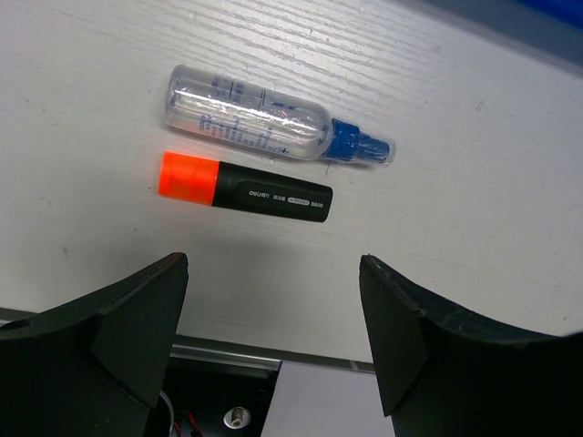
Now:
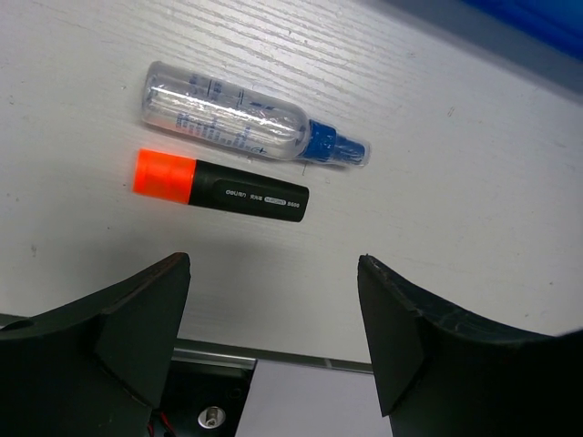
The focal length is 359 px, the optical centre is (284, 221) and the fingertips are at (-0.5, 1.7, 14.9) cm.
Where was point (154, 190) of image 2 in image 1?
[178, 192]
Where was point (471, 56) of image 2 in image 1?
[501, 48]
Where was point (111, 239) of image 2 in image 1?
[137, 241]
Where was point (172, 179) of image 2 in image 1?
[196, 181]
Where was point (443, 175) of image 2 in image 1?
[472, 172]
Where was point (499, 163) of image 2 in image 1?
[532, 158]
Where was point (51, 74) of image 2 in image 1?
[80, 81]
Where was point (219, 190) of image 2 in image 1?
[243, 191]
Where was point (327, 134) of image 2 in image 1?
[350, 132]
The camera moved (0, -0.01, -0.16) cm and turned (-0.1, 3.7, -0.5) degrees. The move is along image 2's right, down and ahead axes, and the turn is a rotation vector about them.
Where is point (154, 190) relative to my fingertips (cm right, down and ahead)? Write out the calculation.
In image 1: (178, 192)
Lens distortion: small
Corrected for the turn = (178, 192) rotated by (0.1, -3.7, 0.5) degrees = (153, 190)
Parallax in x = 153 - 154 = -1 px, too small to triangulate
Estimated depth ≈ 20.4 cm
Right of the camera = (x - centre x) · depth / focal length = (154 - 284) · 20.4 / 359 = -7.4 cm
Down from the camera = (y - centre y) · depth / focal length = (190 - 221) · 20.4 / 359 = -1.8 cm
From the fingertips = (right, down, depth) - fingertips = (-7.4, -1.8, 20.4) - (-0.5, 1.7, 14.9) = (-6.9, -3.5, 5.5) cm
Between the fingers? no
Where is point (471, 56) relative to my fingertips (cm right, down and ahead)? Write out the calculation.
In image 1: (501, 48)
Lens distortion: small
Corrected for the turn = (501, 48) rotated by (0.1, -3.7, 0.5) degrees = (472, 55)
Parallax in x = 472 - 471 = 1 px, too small to triangulate
Estimated depth ≈ 23.6 cm
Right of the camera ≈ 12.5 cm
Down from the camera ≈ -11.0 cm
From the fingertips = (right, down, depth) - fingertips = (12.5, -11.0, 23.6) - (-0.5, 1.7, 14.9) = (13.0, -12.7, 8.7) cm
Between the fingers? no
